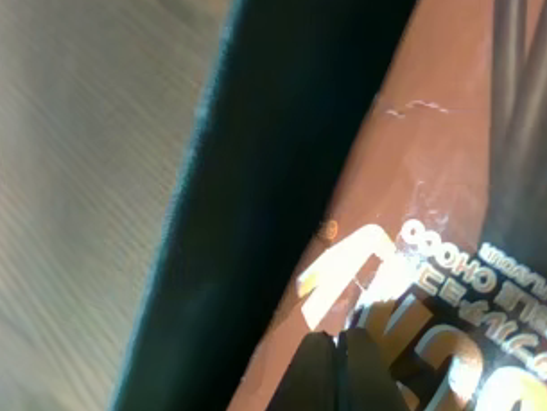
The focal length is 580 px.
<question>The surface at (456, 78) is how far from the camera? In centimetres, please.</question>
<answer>Approx. 9.4cm</answer>
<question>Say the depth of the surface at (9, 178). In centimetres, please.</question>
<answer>Approx. 29.0cm</answer>
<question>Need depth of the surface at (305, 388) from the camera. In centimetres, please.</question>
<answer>Approx. 7.3cm</answer>
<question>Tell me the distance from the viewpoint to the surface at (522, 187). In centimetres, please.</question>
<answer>Approx. 8.9cm</answer>
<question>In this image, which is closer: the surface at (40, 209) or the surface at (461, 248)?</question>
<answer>The surface at (461, 248)</answer>
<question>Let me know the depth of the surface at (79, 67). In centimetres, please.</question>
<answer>Approx. 24.1cm</answer>
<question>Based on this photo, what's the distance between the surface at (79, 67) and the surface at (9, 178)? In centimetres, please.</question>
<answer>Approx. 8.0cm</answer>
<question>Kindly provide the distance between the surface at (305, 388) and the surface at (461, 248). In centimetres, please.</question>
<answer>Approx. 3.9cm</answer>
